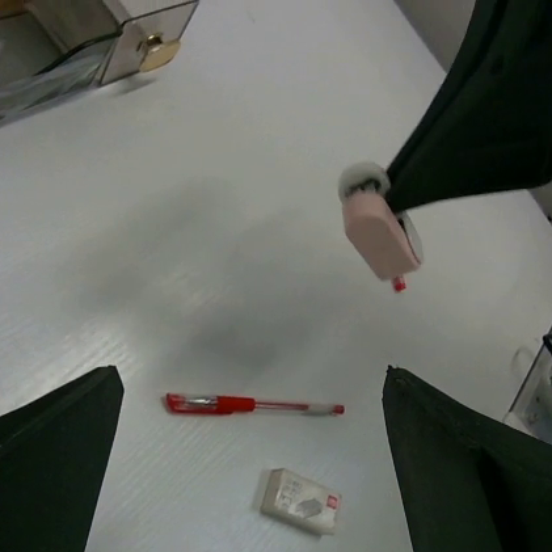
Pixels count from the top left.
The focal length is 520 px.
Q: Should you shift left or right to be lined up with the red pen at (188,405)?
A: Left, as far as I can tell.
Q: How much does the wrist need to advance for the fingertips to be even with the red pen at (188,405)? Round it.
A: That'd be 10 cm.
